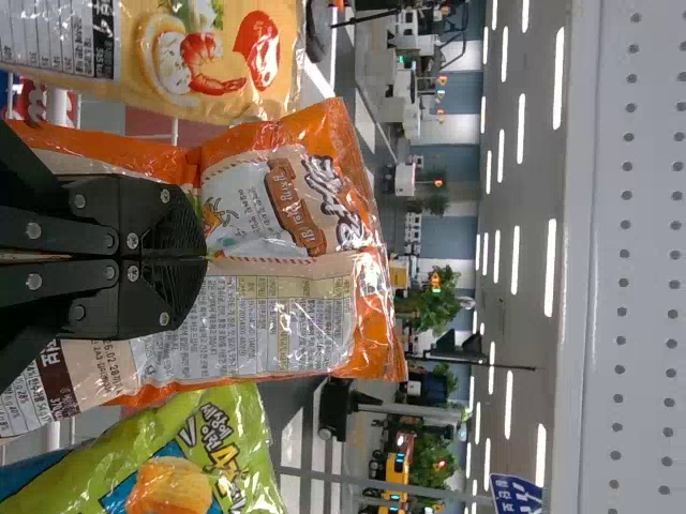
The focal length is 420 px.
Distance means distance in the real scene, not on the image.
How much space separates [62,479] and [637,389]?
0.997 ft

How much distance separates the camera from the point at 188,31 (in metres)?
0.23

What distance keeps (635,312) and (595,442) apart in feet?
0.25

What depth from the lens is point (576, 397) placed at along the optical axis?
0.23 metres

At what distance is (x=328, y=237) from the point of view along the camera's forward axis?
0.19 m

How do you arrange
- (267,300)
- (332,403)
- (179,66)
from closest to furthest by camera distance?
1. (267,300)
2. (179,66)
3. (332,403)

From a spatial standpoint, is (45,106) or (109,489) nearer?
(109,489)

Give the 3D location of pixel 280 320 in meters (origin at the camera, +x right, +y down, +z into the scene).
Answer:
(-0.029, 0.029, 0.184)

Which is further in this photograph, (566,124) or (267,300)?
(566,124)

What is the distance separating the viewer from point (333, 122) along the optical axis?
208mm

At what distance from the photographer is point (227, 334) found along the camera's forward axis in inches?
7.03

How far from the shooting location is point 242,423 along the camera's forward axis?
27.0 cm

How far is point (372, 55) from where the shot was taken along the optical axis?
18.180 feet

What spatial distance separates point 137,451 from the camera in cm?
22.5

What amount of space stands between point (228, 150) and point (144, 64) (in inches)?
3.52

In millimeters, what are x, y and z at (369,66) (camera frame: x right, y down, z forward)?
(284, -2495, 5577)

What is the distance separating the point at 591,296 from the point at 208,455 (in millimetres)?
239

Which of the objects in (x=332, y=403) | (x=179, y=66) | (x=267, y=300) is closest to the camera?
(x=267, y=300)

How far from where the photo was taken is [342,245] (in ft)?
0.63

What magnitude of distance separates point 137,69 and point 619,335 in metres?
0.30

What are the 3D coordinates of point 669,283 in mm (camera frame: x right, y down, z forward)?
(174, 16, 226)

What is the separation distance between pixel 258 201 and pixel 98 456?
0.16 m
